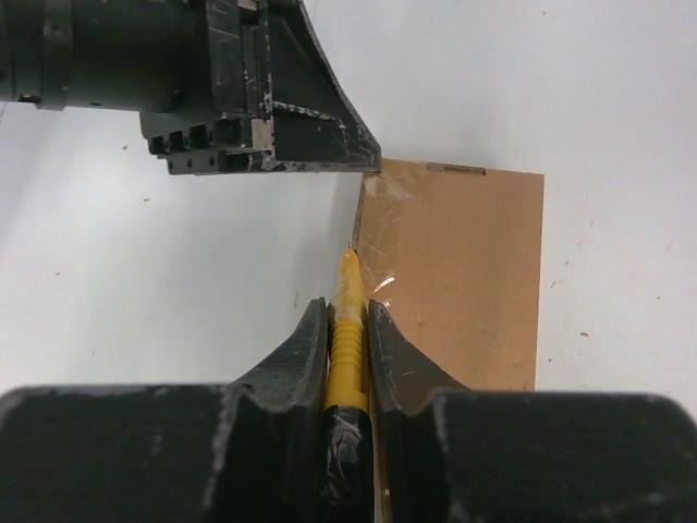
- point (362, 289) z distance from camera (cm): 15
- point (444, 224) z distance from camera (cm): 21
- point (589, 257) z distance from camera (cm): 26
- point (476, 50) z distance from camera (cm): 28
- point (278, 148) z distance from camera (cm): 17
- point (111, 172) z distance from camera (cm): 27
